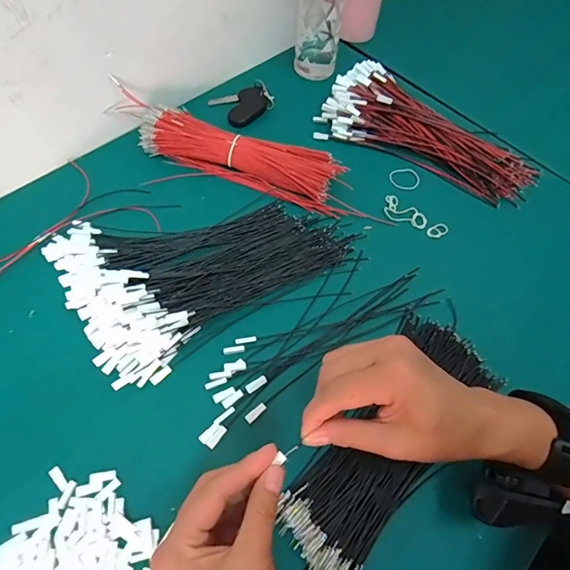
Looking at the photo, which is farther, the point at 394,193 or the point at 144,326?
the point at 394,193

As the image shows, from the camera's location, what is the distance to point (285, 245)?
463mm

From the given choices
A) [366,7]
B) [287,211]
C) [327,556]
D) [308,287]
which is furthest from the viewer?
[366,7]

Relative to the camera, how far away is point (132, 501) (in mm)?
345

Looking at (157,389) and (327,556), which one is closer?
(327,556)

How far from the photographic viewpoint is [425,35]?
81.4 centimetres

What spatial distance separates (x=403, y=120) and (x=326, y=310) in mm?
279

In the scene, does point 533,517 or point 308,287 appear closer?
point 533,517

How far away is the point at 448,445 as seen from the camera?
0.27 metres

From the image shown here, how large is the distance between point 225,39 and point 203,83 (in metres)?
0.06

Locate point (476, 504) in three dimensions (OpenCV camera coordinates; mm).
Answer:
(142, 162, 321)

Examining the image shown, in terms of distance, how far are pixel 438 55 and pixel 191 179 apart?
0.61m

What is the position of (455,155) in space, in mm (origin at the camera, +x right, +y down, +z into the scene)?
(212, -161, 526)

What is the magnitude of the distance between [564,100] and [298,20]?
82.3 centimetres

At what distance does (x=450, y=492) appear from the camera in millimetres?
366

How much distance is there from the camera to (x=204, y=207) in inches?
19.16

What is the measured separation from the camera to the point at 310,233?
0.47m

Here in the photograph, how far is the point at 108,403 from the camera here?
379 millimetres

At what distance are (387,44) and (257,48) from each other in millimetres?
489

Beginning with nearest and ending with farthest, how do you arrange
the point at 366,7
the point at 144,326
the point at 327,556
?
the point at 327,556 < the point at 144,326 < the point at 366,7

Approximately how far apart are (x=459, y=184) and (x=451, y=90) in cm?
47.4

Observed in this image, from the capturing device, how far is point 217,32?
537 mm

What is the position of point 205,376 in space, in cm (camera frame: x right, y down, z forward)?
(-7.1, 8.2, 39.1)
